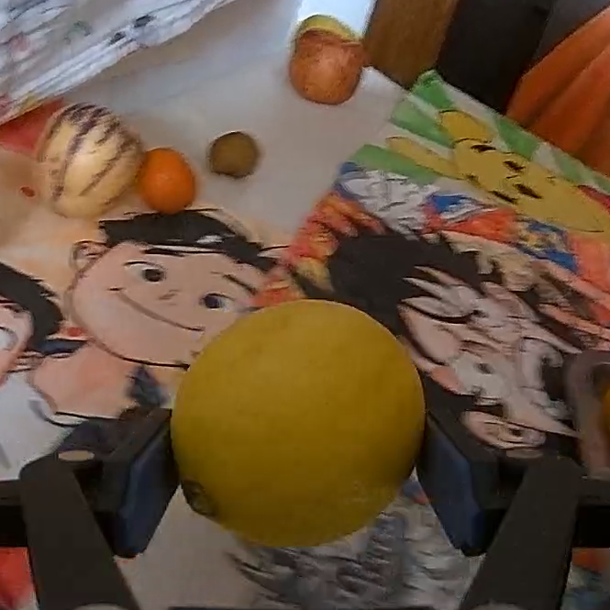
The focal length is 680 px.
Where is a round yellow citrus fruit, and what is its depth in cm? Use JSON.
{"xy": [301, 411], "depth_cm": 12.0}
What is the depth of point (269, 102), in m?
0.50
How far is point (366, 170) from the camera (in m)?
0.44
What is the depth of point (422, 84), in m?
0.62
